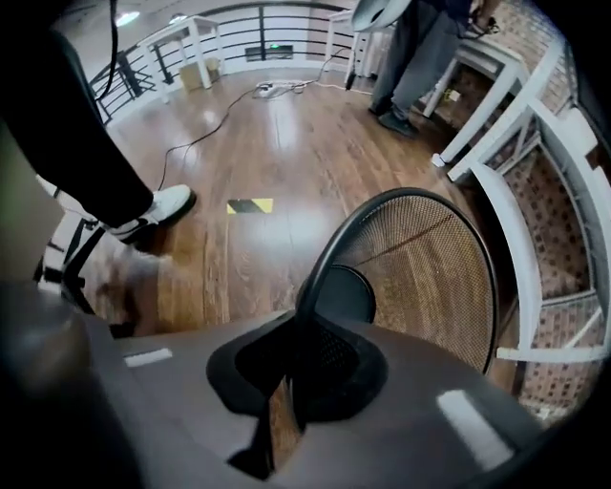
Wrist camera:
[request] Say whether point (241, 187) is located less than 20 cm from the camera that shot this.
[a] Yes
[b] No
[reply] b
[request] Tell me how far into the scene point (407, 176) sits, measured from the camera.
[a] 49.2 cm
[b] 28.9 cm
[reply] a
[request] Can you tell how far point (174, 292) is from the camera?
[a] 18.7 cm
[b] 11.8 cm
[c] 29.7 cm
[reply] c
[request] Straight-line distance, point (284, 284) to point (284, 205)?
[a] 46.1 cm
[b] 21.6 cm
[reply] b
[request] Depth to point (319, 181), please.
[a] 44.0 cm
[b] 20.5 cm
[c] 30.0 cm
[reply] a
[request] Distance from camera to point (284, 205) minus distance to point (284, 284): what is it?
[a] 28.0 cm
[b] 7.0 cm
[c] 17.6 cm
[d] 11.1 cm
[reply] b
